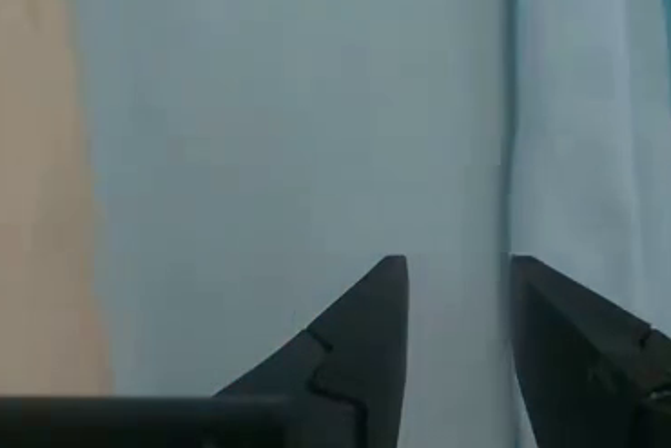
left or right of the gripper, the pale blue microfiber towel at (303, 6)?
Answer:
Hmm, left.
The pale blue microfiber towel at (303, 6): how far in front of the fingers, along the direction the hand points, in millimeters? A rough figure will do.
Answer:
Estimated 60 millimeters.
